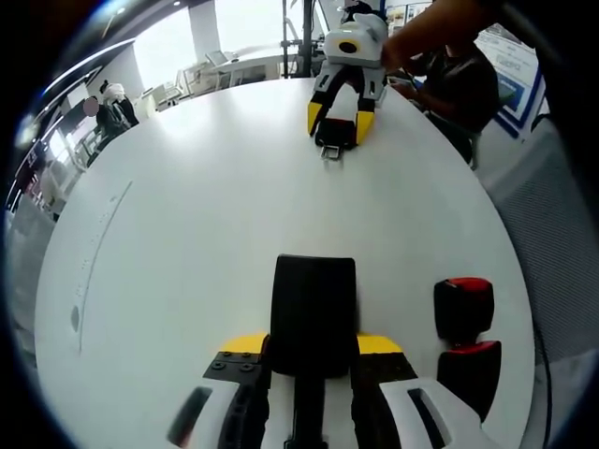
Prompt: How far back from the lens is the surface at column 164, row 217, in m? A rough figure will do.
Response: 0.18 m, roughly.

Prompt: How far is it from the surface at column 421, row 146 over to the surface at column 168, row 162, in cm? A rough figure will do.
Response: Estimated: 40 cm.

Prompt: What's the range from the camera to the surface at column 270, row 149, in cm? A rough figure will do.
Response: Estimated at 23 cm.

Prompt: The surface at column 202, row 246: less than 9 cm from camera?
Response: No

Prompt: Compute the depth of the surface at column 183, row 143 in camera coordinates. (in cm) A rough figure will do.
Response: It's about 27 cm away.

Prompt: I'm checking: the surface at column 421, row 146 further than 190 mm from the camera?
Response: Yes

